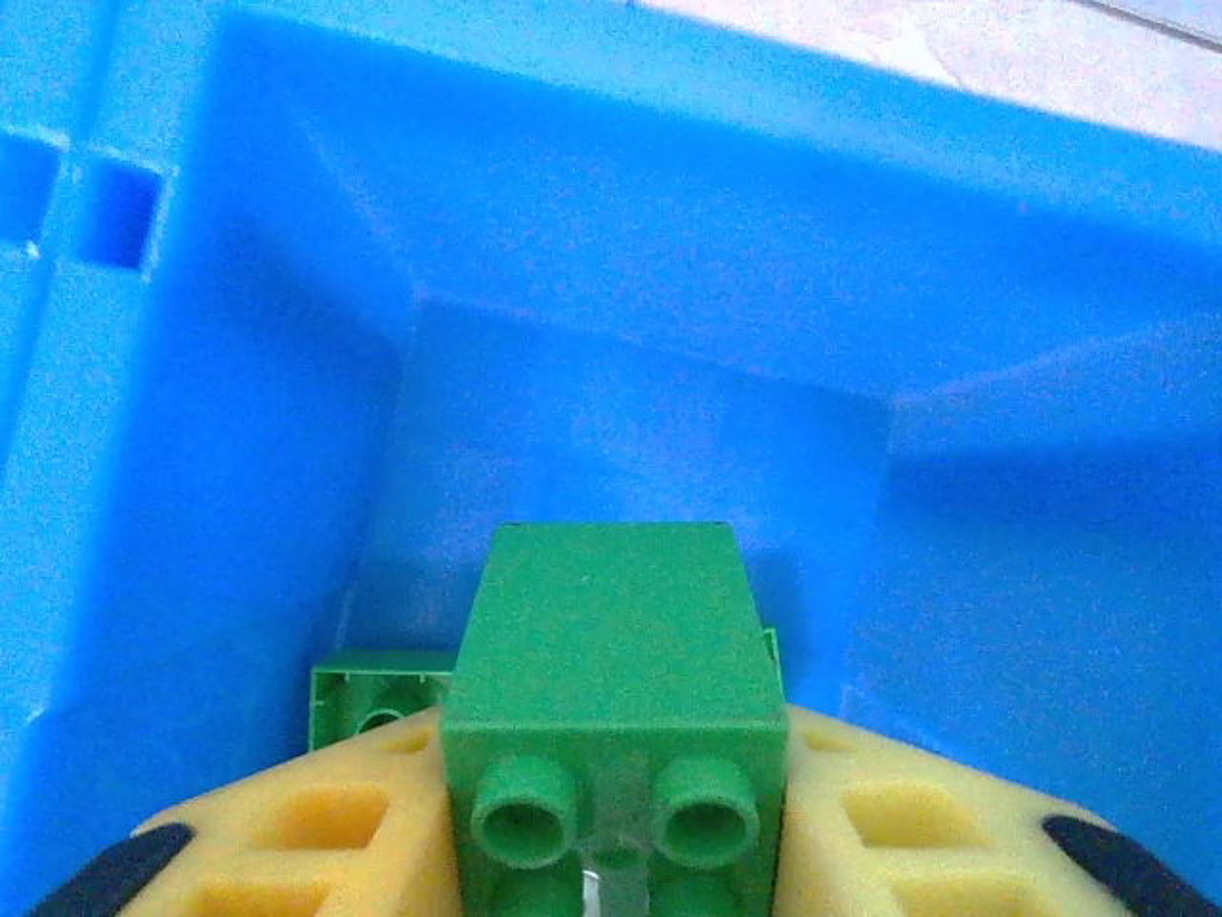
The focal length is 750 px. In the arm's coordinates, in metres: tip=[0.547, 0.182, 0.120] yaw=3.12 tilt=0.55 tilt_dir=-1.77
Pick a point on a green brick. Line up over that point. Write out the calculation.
Green brick: pixel (611, 650)
Where the gripper would land: (614, 744)
Error right in the image ~ -0.001 m
Error up in the image ~ 0.015 m
Image right, in the arm's axes = (cos(yaw), sin(yaw)) = (cos(3.12), sin(3.12)) = (-1.000, 0.022)
Image up, in the arm's axes = (-sin(yaw), cos(yaw)) = (-0.022, -1.000)
Move = error right * image right + error up * image up = -0.001 * (-1.000, 0.022) + 0.015 * (-0.022, -1.000) = (0.001, -0.015) m
Target = tip + move = (0.547, 0.182) + (0.001, -0.015) = (0.548, 0.167) m
Length of the move = sqrt(0.001**2 + (-0.015)**2) = 0.015 m
Lined up before the move (within 0.02 m)? 0.015 < 0.02, so yes
